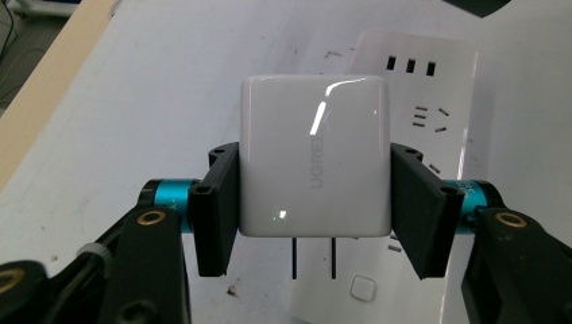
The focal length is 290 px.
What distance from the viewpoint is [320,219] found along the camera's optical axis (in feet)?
0.263

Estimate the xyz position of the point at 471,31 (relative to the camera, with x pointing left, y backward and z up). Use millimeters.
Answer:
(-165, -256, 115)

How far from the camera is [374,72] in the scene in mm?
218

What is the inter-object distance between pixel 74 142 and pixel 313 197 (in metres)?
0.292

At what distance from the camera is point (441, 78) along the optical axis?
207mm

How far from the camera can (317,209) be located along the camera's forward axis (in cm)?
8.0

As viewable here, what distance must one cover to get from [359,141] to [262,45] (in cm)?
24.0

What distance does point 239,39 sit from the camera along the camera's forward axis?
0.980ft

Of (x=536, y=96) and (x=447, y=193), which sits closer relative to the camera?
(x=447, y=193)

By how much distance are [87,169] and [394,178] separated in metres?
0.280

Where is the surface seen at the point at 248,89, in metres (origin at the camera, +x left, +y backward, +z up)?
(0.010, -0.084, 0.021)

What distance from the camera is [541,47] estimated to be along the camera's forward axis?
0.238 metres

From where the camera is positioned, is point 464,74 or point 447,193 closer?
point 447,193

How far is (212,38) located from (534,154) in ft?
0.983

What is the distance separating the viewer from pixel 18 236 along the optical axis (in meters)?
0.249

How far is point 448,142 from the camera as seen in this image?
189 mm

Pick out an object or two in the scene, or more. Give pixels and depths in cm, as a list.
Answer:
- white charger plug [315,154]: 8.1 cm
- white power strip [418,100]: 20.3 cm

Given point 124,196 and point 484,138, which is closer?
point 484,138
